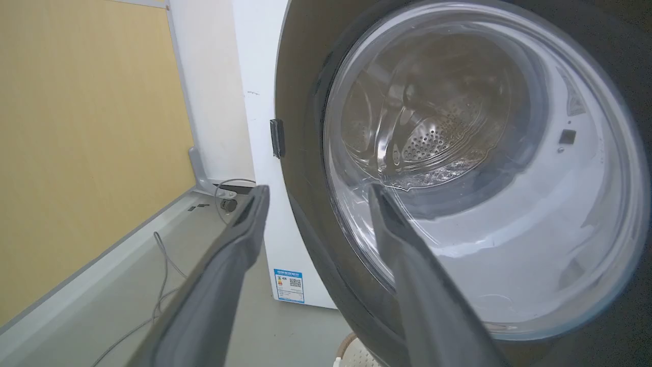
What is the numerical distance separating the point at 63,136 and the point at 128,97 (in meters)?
0.218

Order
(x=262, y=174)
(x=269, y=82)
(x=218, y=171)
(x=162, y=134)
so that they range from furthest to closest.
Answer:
1. (x=218, y=171)
2. (x=162, y=134)
3. (x=262, y=174)
4. (x=269, y=82)

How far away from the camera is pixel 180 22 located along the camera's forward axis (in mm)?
863

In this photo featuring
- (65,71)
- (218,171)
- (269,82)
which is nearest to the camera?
(269,82)

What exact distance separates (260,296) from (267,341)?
129 mm

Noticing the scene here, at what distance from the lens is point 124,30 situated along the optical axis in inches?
27.91

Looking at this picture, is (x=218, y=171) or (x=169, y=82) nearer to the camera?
(x=169, y=82)

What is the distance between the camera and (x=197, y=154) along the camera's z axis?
1.069 m

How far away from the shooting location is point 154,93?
846 millimetres

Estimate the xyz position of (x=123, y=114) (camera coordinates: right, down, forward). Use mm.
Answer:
(-620, -198, 750)

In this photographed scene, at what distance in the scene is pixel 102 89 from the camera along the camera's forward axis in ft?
2.228

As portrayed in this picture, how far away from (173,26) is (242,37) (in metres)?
0.743

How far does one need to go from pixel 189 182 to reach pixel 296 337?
2.584 feet

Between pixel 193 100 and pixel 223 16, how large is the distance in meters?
0.348

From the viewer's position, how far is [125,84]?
2.430ft

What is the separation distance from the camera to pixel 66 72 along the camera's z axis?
58.8 centimetres

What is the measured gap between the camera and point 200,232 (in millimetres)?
943

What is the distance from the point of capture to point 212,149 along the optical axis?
42.93 inches

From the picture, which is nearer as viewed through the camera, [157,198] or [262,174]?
[262,174]

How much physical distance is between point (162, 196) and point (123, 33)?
1.813 feet

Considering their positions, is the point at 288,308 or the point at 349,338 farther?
the point at 288,308

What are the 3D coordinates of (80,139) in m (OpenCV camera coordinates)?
(-0.658, -0.104, 0.645)

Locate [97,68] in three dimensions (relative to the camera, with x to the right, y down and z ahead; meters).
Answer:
(-0.627, -0.304, 0.656)
